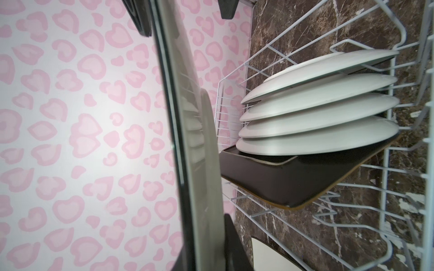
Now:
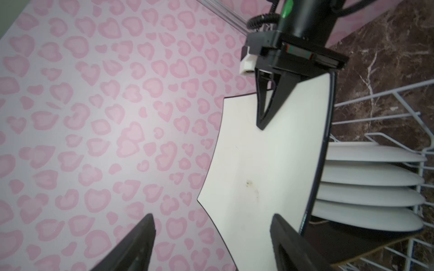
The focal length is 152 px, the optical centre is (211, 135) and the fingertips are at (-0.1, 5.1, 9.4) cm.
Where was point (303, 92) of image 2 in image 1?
out of view
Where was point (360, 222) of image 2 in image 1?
[332, 146]
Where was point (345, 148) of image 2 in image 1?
[306, 67]
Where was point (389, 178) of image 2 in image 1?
[358, 87]
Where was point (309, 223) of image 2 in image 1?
[276, 165]
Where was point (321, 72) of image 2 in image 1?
out of view
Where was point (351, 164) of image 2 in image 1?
[313, 83]
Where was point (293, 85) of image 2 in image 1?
out of view
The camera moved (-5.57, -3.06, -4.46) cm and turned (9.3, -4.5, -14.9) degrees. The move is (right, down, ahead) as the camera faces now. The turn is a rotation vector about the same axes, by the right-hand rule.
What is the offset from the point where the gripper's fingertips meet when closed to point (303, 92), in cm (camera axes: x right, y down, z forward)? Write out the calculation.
In image 1: out of view, so can't triangulate
Depth ≈ 15.6 cm
Right of the camera ≈ 9.5 cm
Down from the camera ≈ -4.1 cm
Offset = (right, down, depth) - fingertips = (9.5, -4.1, 15.6) - (-0.1, 5.1, 9.4) = (9.6, -9.2, 6.2) cm
Between the fingers? no
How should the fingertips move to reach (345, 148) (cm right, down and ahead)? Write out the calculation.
In image 1: (306, 67)
Lens distortion: small, but non-square pixels can throw off triangulation
Depth ≈ 21.9 cm
Right of the camera ≈ 19.4 cm
Down from the camera ≈ 1.7 cm
Offset = (right, down, depth) - fingertips = (19.4, 1.7, 21.9) - (-0.1, 5.1, 9.4) = (19.5, -3.4, 12.5) cm
Between the fingers? no
